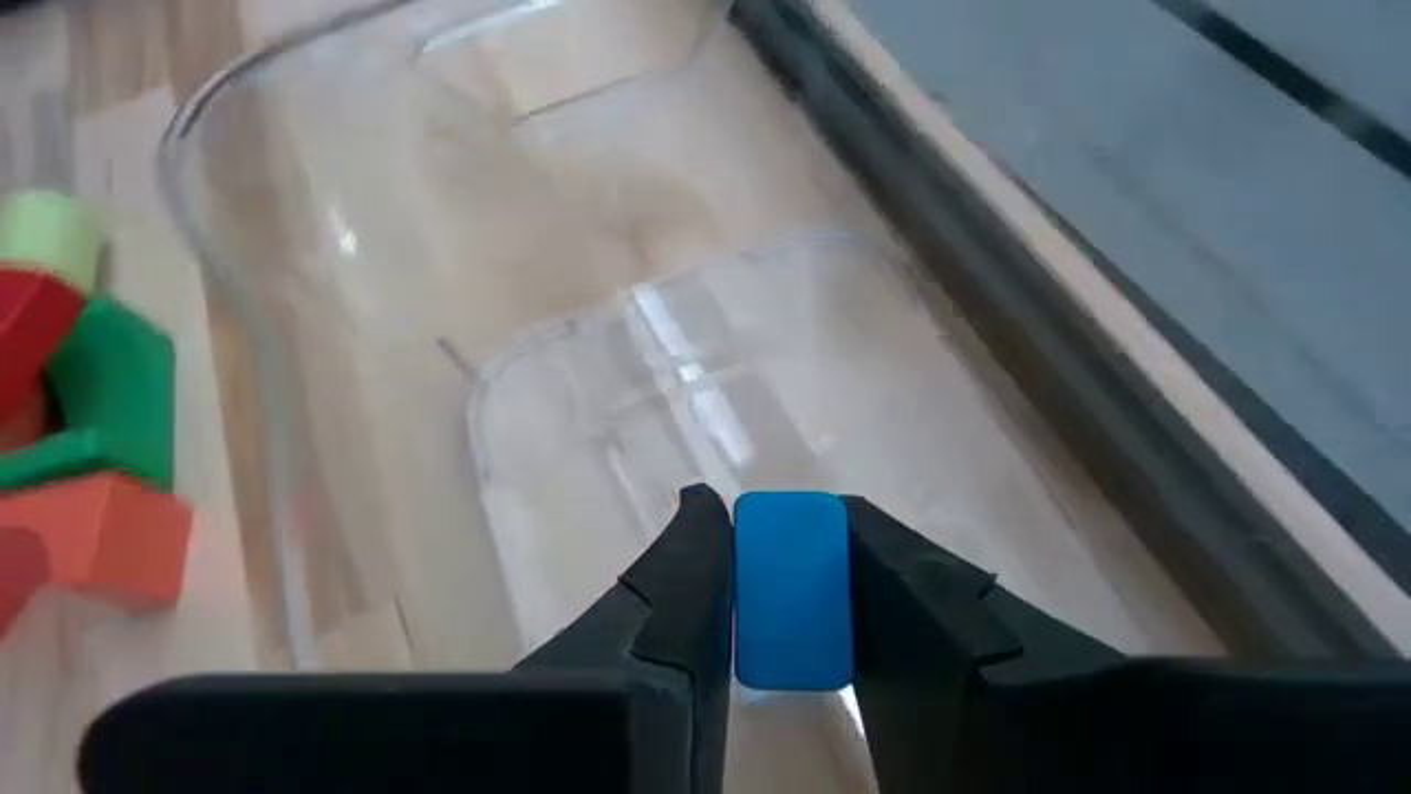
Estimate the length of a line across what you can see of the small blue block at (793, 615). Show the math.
Physical span ~ 2.5 cm
Edges: (793, 492), (793, 691)
Span in the image = 691 - 492 = 199 px
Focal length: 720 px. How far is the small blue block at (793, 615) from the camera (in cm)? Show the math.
Distance = focal length * physical span / span in the image = 720 * 2.5 / 199 = 9.0 cm
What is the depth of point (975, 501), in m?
0.196
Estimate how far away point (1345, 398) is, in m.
0.202
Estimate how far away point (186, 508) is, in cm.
21.4
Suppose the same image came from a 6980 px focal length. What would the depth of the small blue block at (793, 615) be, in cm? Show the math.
Distance = focal length * physical span / span in the image = 6980 * 2.5 / 199 = 87.7 cm
